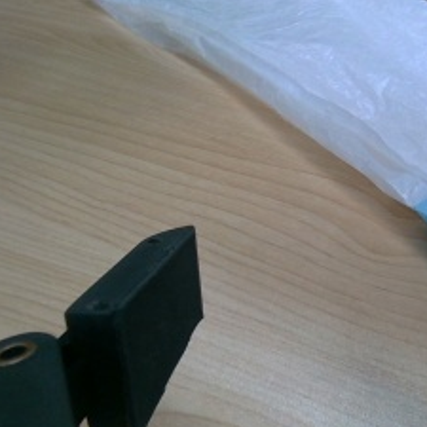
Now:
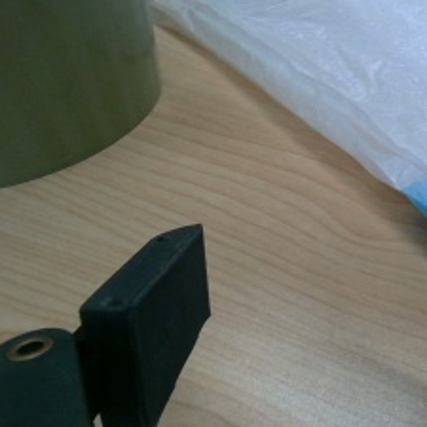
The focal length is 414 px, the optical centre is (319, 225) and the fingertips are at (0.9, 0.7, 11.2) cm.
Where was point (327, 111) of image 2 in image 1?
[338, 131]
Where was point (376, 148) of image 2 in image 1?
[387, 166]
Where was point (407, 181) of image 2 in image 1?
[417, 197]
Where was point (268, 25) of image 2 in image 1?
[277, 48]
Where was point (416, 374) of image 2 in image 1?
out of view
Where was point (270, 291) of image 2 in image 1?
[289, 308]
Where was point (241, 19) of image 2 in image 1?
[252, 44]
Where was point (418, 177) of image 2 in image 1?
out of view
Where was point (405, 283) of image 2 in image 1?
[419, 297]
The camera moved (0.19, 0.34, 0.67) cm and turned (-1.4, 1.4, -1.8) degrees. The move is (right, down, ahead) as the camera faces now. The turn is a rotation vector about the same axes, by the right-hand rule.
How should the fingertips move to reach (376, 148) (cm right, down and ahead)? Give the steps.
In image 1: (387, 166)
Lens distortion: small
Without the rotation = (387, 166) rotated by (1.4, -1.4, 1.8) degrees = (379, 158)
Parallax in y = 158 - 148 = 10 px
Pixels from centre = 158 - 225 = -67 px
Depth = (focal length × move down - pixels from centre × move ahead) / parallax = (414 × 0.34 - (-67) × 0.67) / 10 = (140.76 - (-44.89)) / 10 = 185.65 / 10 = 18.6 cm
Right of the camera = (x - centre x) × depth / focal length = (376 - 319) × 18.6 / 414 = 2.6 cm
Down from the camera = (y - centre y) × depth / focal length = (148 - 225) × 18.6 / 414 = -3.5 cm
From the fingertips = (right, down, depth) - fingertips = (2.6, -3.5, 18.6) - (0.9, 0.7, 11.2) = (1.7, -4.2, 7.4) cm
Would the fingertips close on that exact spot? no
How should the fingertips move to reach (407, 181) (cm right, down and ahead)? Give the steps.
In image 1: (417, 197)
Lens distortion: small
Without the rotation = (417, 197) rotated by (1.4, -1.4, 1.8) degrees = (408, 190)
Parallax in y = 190 - 181 = 9 px, too small to triangulate
Estimated depth ≈ 17.0 cm
Right of the camera = (x - centre x) × depth / focal length = (407 - 319) × 17.0 / 414 = 3.6 cm
Down from the camera = (y - centre y) × depth / focal length = (181 - 225) × 17.0 / 414 = -1.8 cm
From the fingertips = (right, down, depth) - fingertips = (3.6, -1.8, 17.0) - (0.9, 0.7, 11.2) = (2.7, -2.5, 5.8) cm
Would the fingertips close on that exact spot? no
